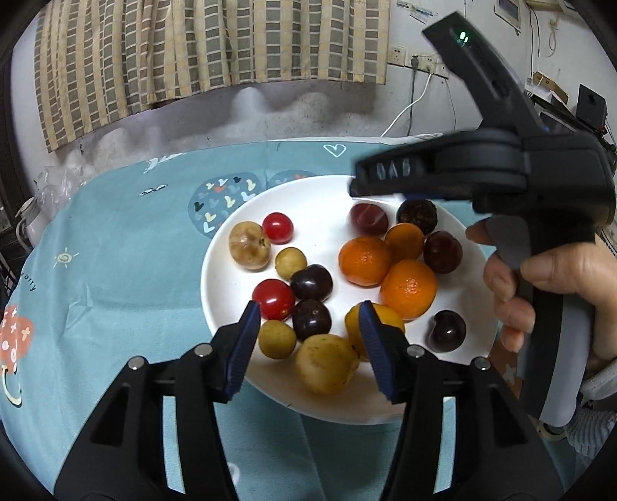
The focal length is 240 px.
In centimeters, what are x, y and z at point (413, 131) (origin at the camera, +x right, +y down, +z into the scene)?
(47.8, -51.5, 92.0)

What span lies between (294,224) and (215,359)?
186 millimetres

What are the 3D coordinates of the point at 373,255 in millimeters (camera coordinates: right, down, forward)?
(49, 8, 176)

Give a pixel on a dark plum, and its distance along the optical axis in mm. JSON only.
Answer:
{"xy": [311, 319], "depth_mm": 149}

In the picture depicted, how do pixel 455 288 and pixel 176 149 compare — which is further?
pixel 176 149

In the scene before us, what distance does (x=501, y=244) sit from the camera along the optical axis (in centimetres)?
8.8

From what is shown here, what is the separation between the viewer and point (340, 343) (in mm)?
126

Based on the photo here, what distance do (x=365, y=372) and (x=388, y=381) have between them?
0.279ft

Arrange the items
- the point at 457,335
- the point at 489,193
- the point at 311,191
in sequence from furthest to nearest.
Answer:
the point at 311,191, the point at 457,335, the point at 489,193

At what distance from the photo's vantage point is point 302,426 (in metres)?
0.12

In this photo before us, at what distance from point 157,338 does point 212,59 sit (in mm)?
759

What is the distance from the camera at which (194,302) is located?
183 mm

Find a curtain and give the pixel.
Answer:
[192, 50]

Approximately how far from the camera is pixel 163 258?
0.706ft

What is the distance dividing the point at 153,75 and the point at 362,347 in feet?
2.79

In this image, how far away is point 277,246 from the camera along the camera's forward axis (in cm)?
22.7

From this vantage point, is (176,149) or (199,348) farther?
(176,149)

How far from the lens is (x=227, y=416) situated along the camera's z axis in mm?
120

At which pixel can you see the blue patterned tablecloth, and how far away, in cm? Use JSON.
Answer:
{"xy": [115, 251], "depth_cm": 21.8}

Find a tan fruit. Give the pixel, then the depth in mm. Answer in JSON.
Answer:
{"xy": [249, 245], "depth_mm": 187}

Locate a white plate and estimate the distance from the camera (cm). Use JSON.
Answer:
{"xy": [316, 200], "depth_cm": 26.4}

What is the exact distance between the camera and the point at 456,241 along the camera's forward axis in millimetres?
185

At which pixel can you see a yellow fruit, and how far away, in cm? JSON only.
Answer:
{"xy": [326, 363], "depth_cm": 11.4}
